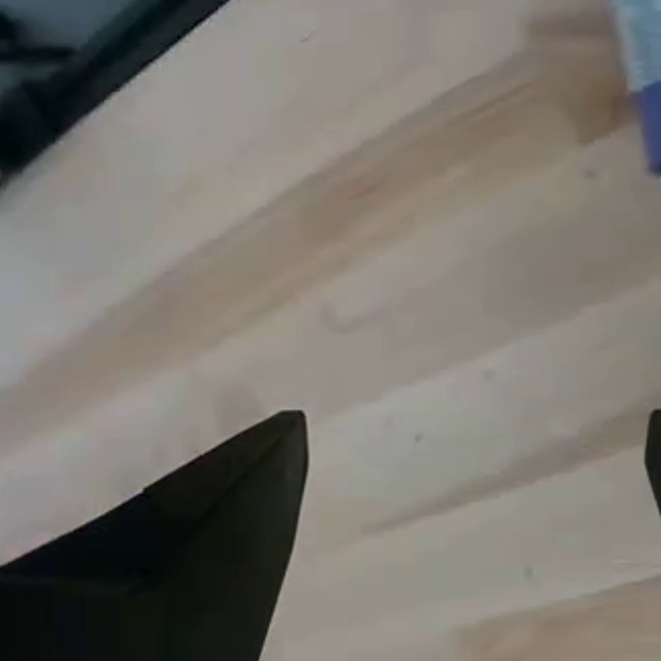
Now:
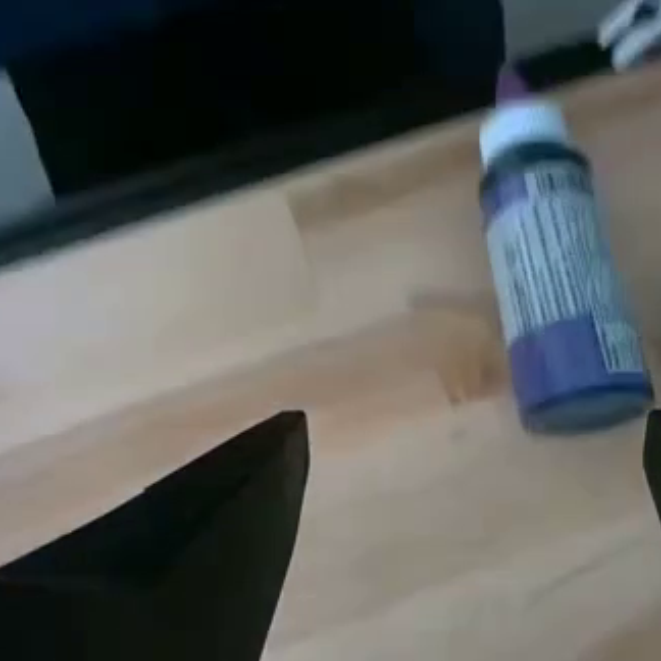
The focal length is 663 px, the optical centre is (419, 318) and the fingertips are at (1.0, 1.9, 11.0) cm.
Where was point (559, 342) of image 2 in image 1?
out of view
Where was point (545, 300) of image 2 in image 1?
out of view
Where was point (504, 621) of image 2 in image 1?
[641, 334]
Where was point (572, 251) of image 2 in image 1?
out of view
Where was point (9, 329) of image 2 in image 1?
[174, 124]
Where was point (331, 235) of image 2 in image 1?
out of view
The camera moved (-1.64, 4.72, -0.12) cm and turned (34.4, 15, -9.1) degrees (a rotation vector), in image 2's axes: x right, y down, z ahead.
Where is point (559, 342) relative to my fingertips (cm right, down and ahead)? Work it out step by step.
In image 1: out of view, so can't triangulate
Depth by eye ≈ 16.0 cm
Right of the camera = (x − centre x) × depth ÷ focal length = (559 − 419) × 16.0 ÷ 663 = 3.4 cm
Down from the camera = (y − centre y) × depth ÷ focal length = (342 − 318) × 16.0 ÷ 663 = 0.6 cm
From the fingertips = (right, down, depth) − fingertips = (3.4, 0.6, 16.0) − (1.0, 1.9, 11.0) = (2.4, -1.3, 5.0) cm
Between the fingers? no
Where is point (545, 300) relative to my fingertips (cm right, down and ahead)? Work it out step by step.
In image 1: out of view, so can't triangulate
Depth by eye ≈ 16.5 cm
Right of the camera = (x − centre x) × depth ÷ focal length = (545 − 419) × 16.5 ÷ 663 = 3.1 cm
Down from the camera = (y − centre y) × depth ÷ focal length = (300 − 318) × 16.5 ÷ 663 = -0.4 cm
From the fingertips = (right, down, depth) − fingertips = (3.1, -0.4, 16.5) − (1.0, 1.9, 11.0) = (2.1, -2.3, 5.5) cm
Between the fingers? no
